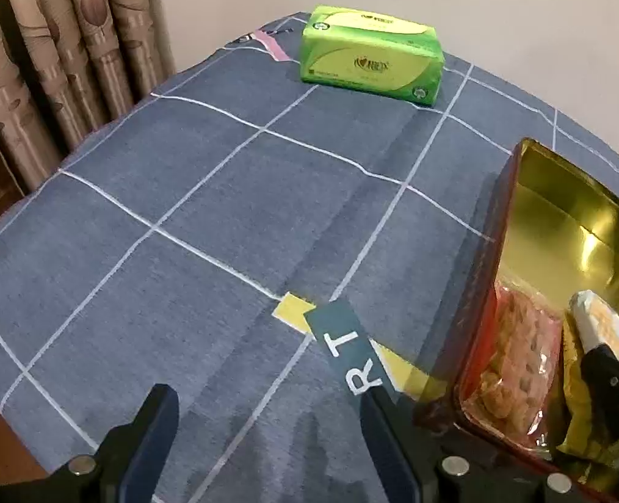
Question: Depth-wise, the point at x=234, y=233 or the point at x=208, y=39: which comes first?
Answer: The point at x=234, y=233.

Question: What's the camera depth reading for the point at x=466, y=437? Answer in centimetres.
Answer: 13.7 centimetres.

Question: quick q: the point at x=168, y=162 under 12 centimetres from the cam? Answer yes or no.
Answer: No.

Question: Is the point at x=504, y=138 farther from the camera than the point at x=106, y=489? Answer yes or no.
Answer: Yes.

Question: Depth of the point at x=157, y=373 from the viewer? Answer in centimetres.
Answer: 17.7 centimetres.

